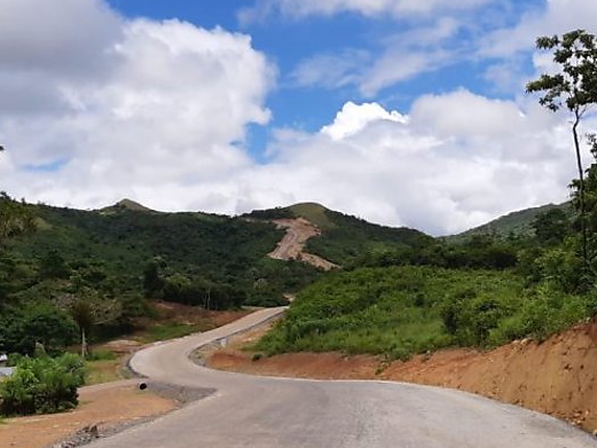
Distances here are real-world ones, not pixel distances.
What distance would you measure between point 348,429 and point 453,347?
1913 centimetres

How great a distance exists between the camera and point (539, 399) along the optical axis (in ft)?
56.0

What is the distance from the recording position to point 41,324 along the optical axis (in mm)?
56913

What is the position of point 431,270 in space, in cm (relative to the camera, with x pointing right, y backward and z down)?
(1163, -6420, 411)

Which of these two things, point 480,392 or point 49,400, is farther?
point 49,400

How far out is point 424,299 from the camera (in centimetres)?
4869

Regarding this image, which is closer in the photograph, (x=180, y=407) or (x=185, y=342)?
(x=180, y=407)

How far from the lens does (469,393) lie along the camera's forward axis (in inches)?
830

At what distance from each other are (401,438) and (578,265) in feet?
45.6

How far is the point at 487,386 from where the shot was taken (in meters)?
21.7

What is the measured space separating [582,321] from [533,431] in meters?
6.23

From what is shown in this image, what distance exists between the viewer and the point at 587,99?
71.7 feet

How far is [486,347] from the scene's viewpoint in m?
26.9

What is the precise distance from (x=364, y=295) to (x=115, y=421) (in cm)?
3798

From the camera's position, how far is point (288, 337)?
47534 mm

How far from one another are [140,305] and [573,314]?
63.6 m

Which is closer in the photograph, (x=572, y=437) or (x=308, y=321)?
(x=572, y=437)

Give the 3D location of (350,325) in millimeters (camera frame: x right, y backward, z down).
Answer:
(3159, -45000, 6238)

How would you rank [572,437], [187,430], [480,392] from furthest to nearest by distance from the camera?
[480,392]
[187,430]
[572,437]

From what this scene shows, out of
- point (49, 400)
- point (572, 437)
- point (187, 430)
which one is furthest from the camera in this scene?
point (49, 400)

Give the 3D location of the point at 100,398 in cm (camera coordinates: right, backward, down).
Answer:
(-812, -3031, 713)

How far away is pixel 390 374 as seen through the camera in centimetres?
3292

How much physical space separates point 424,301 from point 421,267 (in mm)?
18395
